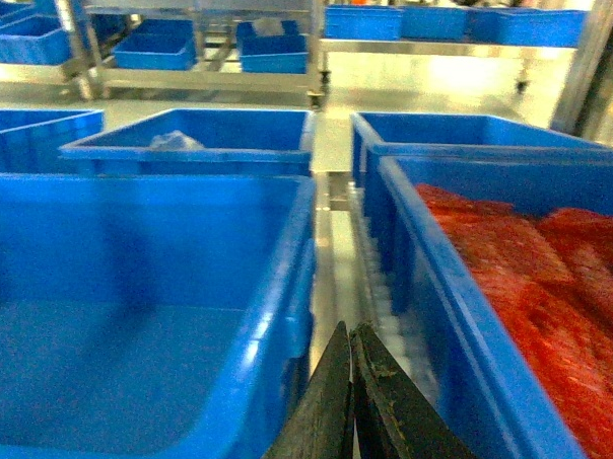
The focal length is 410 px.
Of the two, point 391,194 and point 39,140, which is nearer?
point 391,194

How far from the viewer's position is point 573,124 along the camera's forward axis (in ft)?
2.810

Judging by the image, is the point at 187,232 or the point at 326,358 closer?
the point at 326,358

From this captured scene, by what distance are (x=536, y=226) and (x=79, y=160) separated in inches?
24.82

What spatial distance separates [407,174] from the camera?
22.67 inches

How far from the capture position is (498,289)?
374mm

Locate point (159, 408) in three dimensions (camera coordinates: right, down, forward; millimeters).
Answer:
(-133, 163, 363)

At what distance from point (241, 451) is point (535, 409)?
0.113 metres

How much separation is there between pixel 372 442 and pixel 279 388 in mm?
156

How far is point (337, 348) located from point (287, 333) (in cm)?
14.7

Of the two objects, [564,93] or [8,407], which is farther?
[564,93]

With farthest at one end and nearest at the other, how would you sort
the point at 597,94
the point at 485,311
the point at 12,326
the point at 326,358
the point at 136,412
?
1. the point at 597,94
2. the point at 12,326
3. the point at 136,412
4. the point at 485,311
5. the point at 326,358

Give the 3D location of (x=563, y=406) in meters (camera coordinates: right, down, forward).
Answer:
(0.155, 0.107, 0.237)

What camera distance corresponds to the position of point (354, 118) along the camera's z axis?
2.838 ft

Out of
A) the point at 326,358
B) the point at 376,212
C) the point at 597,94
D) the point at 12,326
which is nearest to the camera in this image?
the point at 326,358

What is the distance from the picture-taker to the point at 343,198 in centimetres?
107.3

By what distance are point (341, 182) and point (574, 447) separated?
0.969m

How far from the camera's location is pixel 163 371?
1.312 ft

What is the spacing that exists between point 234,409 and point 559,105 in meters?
0.983

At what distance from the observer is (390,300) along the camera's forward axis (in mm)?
542

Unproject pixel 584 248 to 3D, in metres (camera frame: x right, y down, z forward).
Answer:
(0.326, 0.023, 0.467)

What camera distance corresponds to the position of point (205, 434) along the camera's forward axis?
0.438 ft

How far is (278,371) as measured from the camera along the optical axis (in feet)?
0.697
